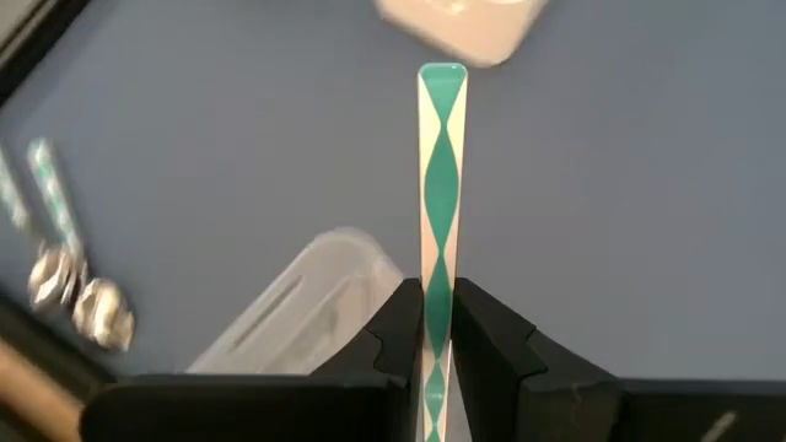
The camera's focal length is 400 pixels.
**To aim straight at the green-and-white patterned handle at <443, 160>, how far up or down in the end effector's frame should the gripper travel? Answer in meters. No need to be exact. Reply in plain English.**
Nudge it 0.04 m up.

